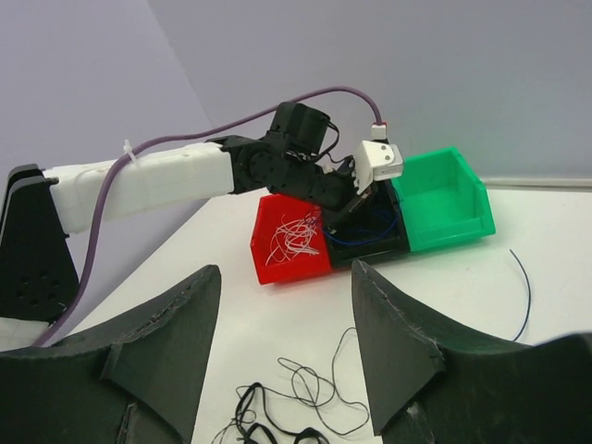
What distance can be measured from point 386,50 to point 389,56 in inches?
0.49

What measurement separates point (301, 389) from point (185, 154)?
0.309 metres

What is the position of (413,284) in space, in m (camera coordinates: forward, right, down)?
(0.523, 0.165, 0.086)

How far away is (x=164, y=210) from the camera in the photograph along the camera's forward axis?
85.5 centimetres

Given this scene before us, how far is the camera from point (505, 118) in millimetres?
587

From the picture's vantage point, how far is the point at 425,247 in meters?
0.542

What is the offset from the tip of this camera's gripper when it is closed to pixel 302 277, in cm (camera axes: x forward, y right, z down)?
(45.5, 1.2, 6.9)

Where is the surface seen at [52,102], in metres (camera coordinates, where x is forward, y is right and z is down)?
(0.651, -0.442, -0.221)

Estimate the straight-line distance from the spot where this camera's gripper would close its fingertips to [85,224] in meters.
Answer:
0.274

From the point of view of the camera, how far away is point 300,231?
0.623m

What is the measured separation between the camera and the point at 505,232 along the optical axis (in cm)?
54.3

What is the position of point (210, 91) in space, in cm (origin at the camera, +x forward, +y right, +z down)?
(89.9, -21.6, -33.0)

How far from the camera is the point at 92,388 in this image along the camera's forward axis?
0.189ft

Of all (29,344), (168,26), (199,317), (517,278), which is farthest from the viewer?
(168,26)

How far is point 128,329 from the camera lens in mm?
81

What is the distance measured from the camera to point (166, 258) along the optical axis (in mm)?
790

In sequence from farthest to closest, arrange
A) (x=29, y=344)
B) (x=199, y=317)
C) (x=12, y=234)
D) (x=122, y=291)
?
(x=122, y=291), (x=29, y=344), (x=12, y=234), (x=199, y=317)

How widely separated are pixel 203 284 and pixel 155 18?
0.865 meters

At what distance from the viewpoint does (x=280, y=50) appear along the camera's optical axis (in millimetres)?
725

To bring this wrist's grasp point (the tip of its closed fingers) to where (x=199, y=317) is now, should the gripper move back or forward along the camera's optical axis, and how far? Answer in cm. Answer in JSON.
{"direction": "back", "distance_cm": 3.2}

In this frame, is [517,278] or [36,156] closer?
[517,278]

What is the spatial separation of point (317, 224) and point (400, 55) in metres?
0.316

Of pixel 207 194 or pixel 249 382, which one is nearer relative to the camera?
pixel 207 194

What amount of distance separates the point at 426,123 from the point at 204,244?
0.506 m

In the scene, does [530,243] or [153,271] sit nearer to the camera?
[530,243]

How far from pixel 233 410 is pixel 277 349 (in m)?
0.095

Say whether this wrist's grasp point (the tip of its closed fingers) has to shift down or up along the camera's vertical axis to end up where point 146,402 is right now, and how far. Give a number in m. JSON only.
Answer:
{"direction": "down", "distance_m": 0.019}
